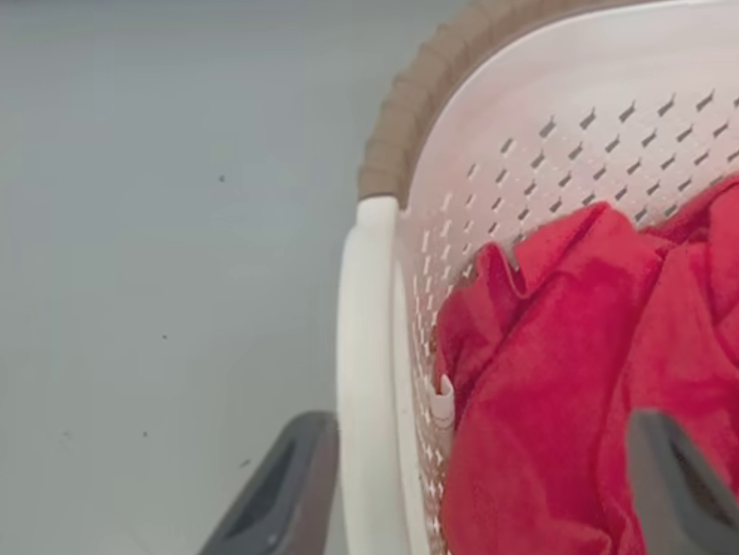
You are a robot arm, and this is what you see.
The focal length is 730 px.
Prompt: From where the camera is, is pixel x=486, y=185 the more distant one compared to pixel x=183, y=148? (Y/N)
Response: N

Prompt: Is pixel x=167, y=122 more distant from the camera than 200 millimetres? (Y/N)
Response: Y

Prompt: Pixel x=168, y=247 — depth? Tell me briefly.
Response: 310 millimetres from the camera.

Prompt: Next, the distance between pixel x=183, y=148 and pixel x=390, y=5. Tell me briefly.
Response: Around 110 millimetres.

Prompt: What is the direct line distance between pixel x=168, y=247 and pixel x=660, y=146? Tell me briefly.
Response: It's about 195 millimetres.

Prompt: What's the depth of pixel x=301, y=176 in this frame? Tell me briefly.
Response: 315 millimetres or so.

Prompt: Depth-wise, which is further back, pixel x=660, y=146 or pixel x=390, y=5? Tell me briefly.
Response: My answer is pixel x=390, y=5.

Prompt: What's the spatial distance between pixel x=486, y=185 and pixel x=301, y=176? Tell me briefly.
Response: Roughly 116 millimetres in a straight line.

